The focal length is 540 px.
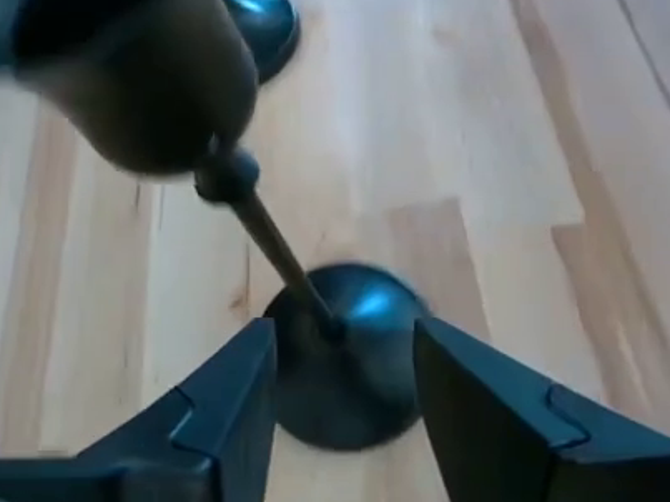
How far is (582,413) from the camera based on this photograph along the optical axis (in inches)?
2.73

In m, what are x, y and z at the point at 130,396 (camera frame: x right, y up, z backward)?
(-0.081, -0.057, -0.209)

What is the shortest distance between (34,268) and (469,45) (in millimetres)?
227

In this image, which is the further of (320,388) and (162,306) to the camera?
(162,306)

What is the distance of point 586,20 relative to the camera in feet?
0.81

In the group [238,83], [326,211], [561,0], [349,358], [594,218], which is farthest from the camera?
[561,0]

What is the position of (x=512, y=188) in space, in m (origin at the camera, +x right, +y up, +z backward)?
(0.070, 0.025, -0.218)

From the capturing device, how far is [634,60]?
0.23m

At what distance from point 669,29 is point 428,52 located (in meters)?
0.10

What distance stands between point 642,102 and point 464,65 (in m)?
0.07

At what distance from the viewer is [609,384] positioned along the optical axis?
182 mm

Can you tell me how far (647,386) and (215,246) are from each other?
6.60 inches

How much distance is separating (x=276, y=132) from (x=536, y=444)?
20.9 centimetres

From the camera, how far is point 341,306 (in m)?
0.19

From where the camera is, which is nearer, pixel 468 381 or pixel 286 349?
pixel 468 381

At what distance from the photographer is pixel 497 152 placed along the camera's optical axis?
8.90 inches

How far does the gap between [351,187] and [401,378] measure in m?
0.09

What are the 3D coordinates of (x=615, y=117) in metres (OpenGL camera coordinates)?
(0.113, 0.054, -0.223)

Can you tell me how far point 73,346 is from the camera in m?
0.22

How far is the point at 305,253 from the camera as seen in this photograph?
222 mm

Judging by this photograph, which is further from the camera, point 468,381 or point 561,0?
point 561,0

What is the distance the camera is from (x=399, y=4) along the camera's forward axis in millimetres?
272

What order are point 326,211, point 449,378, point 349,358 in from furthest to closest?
point 326,211, point 349,358, point 449,378
